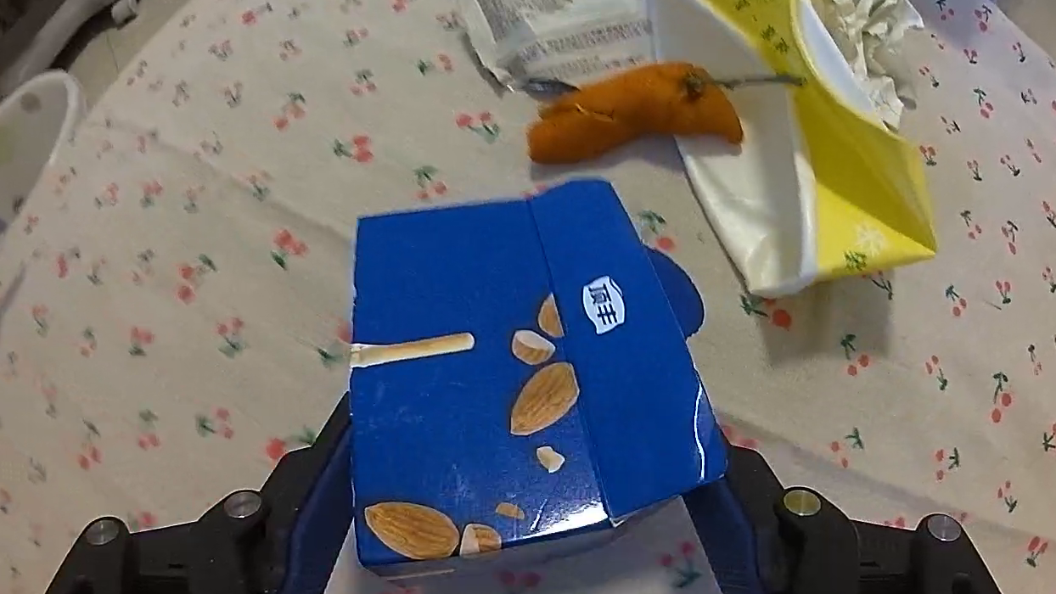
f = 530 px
Q1. Which half of the picture would contain the open yellow tissue pack @ (816, 144), right or left, after a flip that keeps the top and bottom edges where they are?
A1. Left

Q2. To bring the torn printed wrapper @ (562, 29) into the middle of the view after focusing on the open yellow tissue pack @ (816, 144), should I tell the operator to pan right or left?
A2. Left

